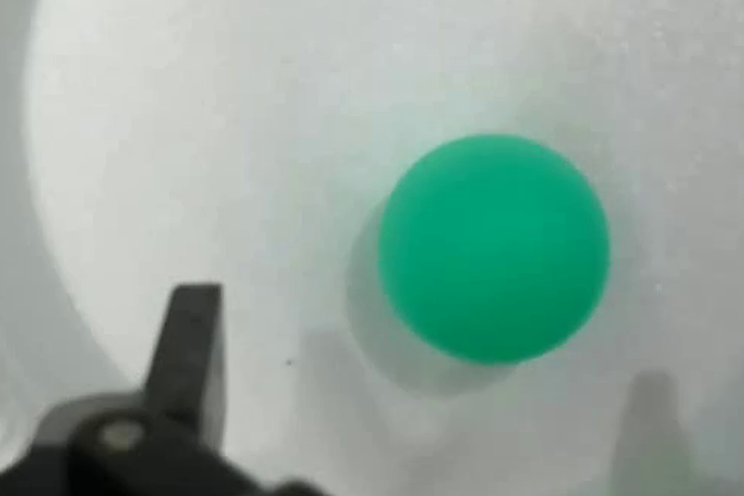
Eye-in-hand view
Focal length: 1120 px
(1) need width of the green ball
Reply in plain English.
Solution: 1.5 inches, roughly.
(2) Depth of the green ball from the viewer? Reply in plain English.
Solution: About 7.1 inches.
